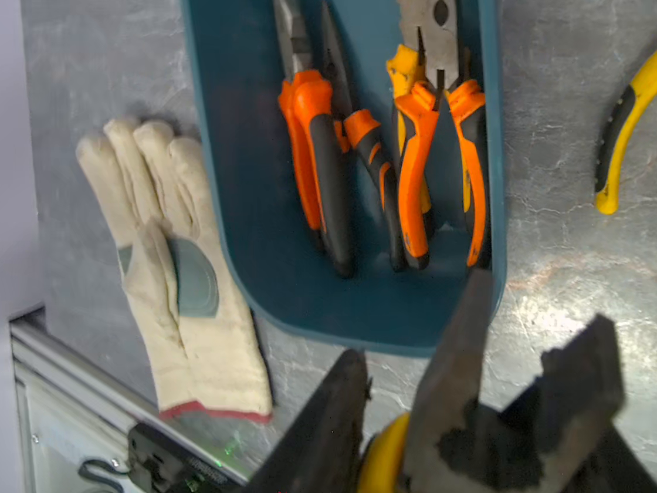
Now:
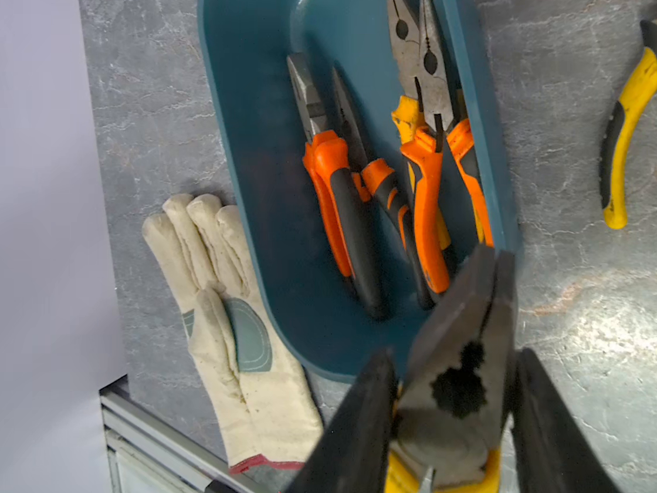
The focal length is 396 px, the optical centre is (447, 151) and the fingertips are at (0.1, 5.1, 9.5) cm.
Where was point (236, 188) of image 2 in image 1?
[201, 119]
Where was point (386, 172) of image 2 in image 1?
[371, 125]
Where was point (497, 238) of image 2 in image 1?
[493, 214]
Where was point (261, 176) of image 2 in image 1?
[230, 110]
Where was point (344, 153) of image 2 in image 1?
[328, 97]
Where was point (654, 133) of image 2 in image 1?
out of view
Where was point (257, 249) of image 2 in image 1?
[219, 188]
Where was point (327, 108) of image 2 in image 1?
[313, 45]
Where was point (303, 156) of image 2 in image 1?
[279, 94]
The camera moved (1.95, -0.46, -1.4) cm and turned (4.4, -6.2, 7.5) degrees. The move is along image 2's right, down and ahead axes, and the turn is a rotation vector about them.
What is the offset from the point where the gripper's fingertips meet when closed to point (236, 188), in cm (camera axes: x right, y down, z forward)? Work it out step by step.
In image 1: (201, 119)
Lens distortion: small
Without the rotation = (201, 119) rotated by (-4.4, 6.2, -7.5) degrees = (257, 178)
Shift in x = 257 - 236 = 21 px
Pixels from centre = 257 - 447 = -190 px
Depth = (focal length * move right - pixels from centre * move ahead) / shift = (396 * 1.95 - (-190) * (-1.4)) / 21 = (772.2 - 266) / 21 = 506.2 / 21 = 24.1 cm
Right of the camera ~ -12.9 cm
Down from the camera ~ 2.1 cm
From the fingertips = (right, down, depth) - fingertips = (-12.9, 2.1, 24.1) - (0.1, 5.1, 9.5) = (-13.0, -3.0, 14.6) cm
Is that point where the fingertips would close? no
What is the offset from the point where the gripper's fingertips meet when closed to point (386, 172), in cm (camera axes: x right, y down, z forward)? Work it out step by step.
In image 1: (371, 125)
Lens distortion: small
Without the rotation = (371, 125) rotated by (-4.4, 6.2, -7.5) degrees = (414, 163)
Shift in x = 414 - 386 = 28 px
Pixels from centre = 414 - 447 = -33 px
Depth = (focal length * move right - pixels from centre * move ahead) / shift = (396 * 1.95 - (-33) * (-1.4)) / 28 = (772.2 - 46.2) / 28 = 726 / 28 = 25.9 cm
Right of the camera = (x - centre x) * depth / focal length = (386 - 447) * 25.9 / 396 = -4.0 cm
Down from the camera = (y - centre y) * depth / focal length = (172 - 151) * 25.9 / 396 = 1.4 cm
From the fingertips = (right, down, depth) - fingertips = (-4.0, 1.4, 25.9) - (0.1, 5.1, 9.5) = (-4.1, -3.7, 16.4) cm
Is that point where the fingertips would close? no
